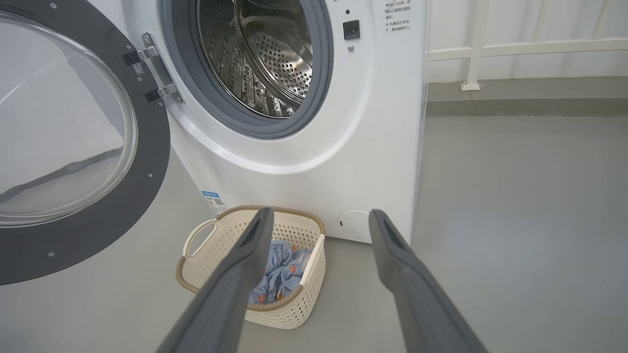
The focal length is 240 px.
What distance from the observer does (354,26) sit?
31.1cm

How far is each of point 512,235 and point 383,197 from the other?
0.323 metres

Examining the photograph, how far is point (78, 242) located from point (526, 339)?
757 mm

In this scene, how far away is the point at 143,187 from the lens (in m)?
0.487

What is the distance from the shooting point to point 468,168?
717 millimetres

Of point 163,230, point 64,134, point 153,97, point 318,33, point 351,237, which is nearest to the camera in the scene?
point 318,33

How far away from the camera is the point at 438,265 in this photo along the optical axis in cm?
49.6

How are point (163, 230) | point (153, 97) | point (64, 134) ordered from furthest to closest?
1. point (163, 230)
2. point (153, 97)
3. point (64, 134)

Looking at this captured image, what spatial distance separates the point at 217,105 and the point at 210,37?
0.153 metres

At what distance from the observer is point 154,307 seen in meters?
0.556

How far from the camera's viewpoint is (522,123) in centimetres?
85.0

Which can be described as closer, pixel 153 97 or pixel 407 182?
pixel 407 182

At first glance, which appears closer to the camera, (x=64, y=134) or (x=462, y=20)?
(x=64, y=134)

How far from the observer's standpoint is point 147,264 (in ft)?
2.210

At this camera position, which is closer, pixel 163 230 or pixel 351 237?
pixel 351 237

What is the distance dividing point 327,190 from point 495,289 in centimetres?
36.1

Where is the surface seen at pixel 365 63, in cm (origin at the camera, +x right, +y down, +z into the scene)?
(7.4, -15.6, 33.3)

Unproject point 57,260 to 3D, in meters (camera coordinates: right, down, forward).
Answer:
(-0.405, 0.134, 0.367)

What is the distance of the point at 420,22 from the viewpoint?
269mm

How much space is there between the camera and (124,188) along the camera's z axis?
458 mm

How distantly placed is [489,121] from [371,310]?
861 mm

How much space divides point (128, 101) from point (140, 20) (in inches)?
5.85

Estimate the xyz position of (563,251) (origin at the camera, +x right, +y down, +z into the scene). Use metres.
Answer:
(0.503, 0.151, 0.458)
